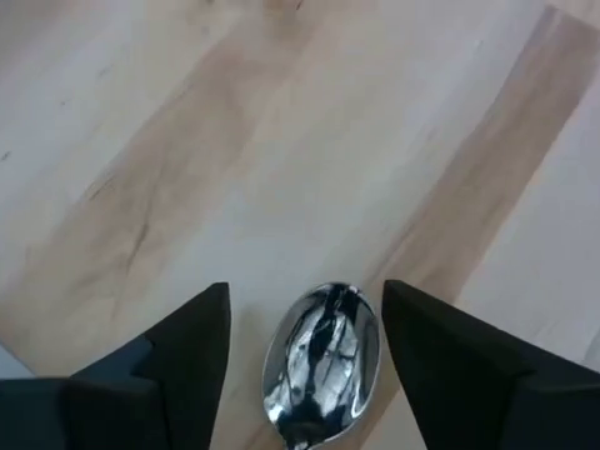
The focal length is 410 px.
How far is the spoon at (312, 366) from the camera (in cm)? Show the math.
Actual size ≈ 3.5 cm
Edges: (264, 366), (378, 366)
Size in pixels = 378 − 264 = 114 px
Depth = focal length × actual size / size in pixels = 410 × 3.5 / 114 = 12.6 cm
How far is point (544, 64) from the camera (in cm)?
16.1
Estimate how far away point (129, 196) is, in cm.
15.5
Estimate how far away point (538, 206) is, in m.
0.148
